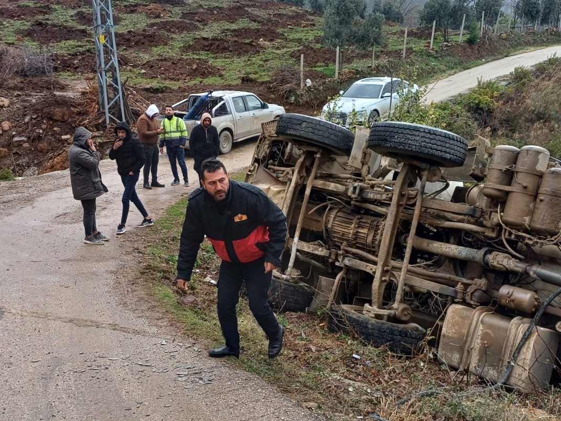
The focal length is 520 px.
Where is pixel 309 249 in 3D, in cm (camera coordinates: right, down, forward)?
(35, 47, 622)

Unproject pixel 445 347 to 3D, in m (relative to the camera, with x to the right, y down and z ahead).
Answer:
(1.63, 1.35, 5.15)

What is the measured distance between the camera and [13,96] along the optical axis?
19099 mm

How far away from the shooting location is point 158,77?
24628 millimetres

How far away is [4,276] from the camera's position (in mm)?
6325

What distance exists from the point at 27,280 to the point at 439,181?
500cm

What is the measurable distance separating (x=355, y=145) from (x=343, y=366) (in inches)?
107

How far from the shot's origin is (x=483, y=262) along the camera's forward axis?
532cm

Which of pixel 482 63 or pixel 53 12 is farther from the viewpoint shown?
pixel 53 12

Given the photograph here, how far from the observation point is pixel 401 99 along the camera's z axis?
10936 millimetres

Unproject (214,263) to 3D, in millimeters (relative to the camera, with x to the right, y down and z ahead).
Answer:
(-979, 793, 7818)

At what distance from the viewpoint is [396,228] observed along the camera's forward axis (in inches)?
223

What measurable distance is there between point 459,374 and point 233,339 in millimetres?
2252

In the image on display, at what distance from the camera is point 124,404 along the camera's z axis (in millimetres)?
3846

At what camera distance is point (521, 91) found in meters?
18.0

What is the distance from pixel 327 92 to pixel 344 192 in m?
16.3

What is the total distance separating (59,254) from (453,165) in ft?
17.0

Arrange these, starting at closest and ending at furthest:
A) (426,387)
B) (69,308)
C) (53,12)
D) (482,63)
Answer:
1. (426,387)
2. (69,308)
3. (482,63)
4. (53,12)

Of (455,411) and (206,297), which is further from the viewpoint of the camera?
(206,297)

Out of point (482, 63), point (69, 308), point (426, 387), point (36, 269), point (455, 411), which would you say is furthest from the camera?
point (482, 63)

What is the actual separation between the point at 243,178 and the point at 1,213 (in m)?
5.05

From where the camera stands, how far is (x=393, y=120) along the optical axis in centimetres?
1115
